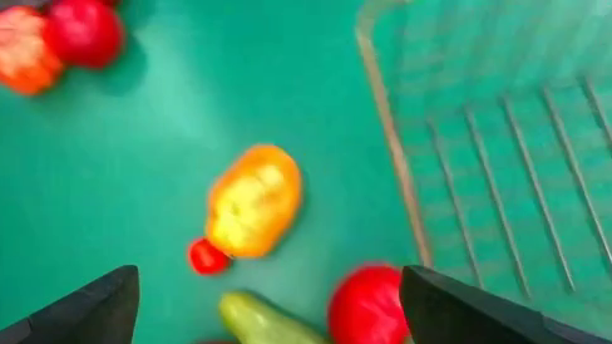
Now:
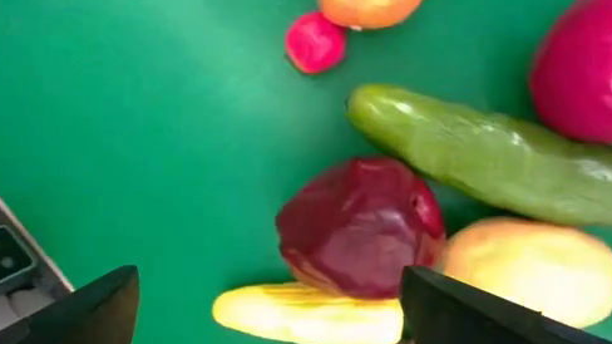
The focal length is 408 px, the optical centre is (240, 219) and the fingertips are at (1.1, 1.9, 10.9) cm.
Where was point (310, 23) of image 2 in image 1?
[203, 244]
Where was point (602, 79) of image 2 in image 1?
[358, 327]
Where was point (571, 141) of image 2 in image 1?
out of view
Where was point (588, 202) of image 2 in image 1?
out of view
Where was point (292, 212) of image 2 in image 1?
out of view
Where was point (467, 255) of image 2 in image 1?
out of view
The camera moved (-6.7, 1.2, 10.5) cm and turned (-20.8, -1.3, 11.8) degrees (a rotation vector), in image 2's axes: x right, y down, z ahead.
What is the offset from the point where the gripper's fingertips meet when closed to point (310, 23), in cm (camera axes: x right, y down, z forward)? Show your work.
Same point in image 1: (203, 244)
Lens distortion: small
Without the rotation = (203, 244) rotated by (20.8, 1.3, -11.8) degrees = (201, 100)
Disparity in x = 201 - 310 = -109 px
Pixels from centre = 201 - 240 = -39 px
Depth = (focal length * move right - pixels from centre * move ahead) / disparity = (408 * (-6.7) - (-39) * 10.5) / (-109) = (-2733.6 - (-409.5)) / (-109) = -2324.1 / (-109) = 21.3 cm
Right of the camera = (x - centre x) * depth / focal length = (310 - 240) * 21.3 / 408 = 3.7 cm
Down from the camera = (y - centre y) * depth / focal length = (23 - 219) * 21.3 / 408 = -10.2 cm
Offset = (right, down, depth) - fingertips = (3.7, -10.2, 21.3) - (1.1, 1.9, 10.9) = (2.6, -12.1, 10.4) cm
Between the fingers? no
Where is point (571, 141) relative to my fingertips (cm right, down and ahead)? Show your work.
Same point in image 1: out of view, so can't triangulate
Depth: about 19.3 cm
Right of the camera: about 15.9 cm
Down from the camera: about -3.8 cm
Offset = (right, down, depth) - fingertips = (15.9, -3.8, 19.3) - (1.1, 1.9, 10.9) = (14.8, -5.7, 8.4) cm
Between the fingers? no
